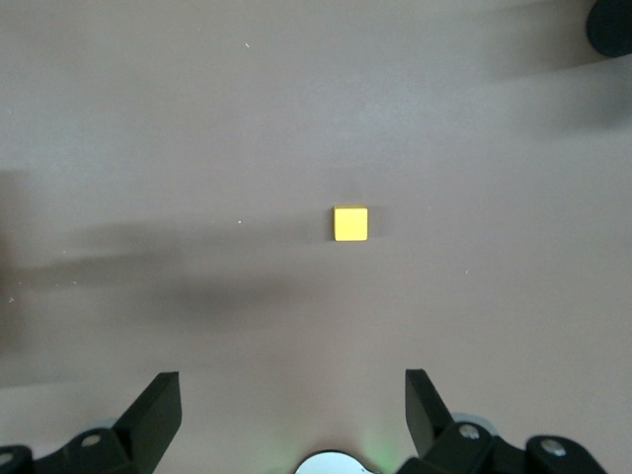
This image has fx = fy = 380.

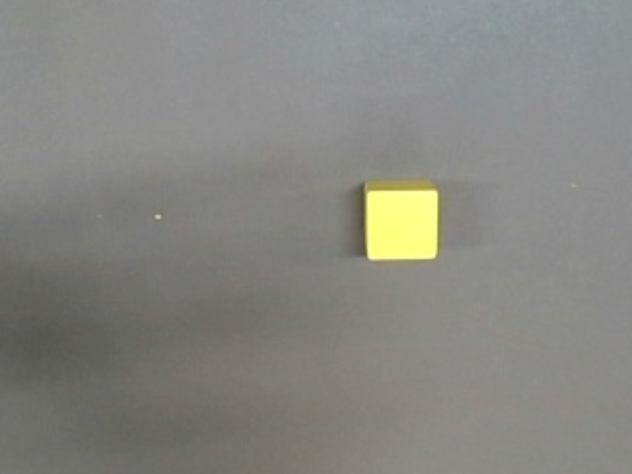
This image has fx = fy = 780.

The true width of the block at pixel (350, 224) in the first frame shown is 53 mm.
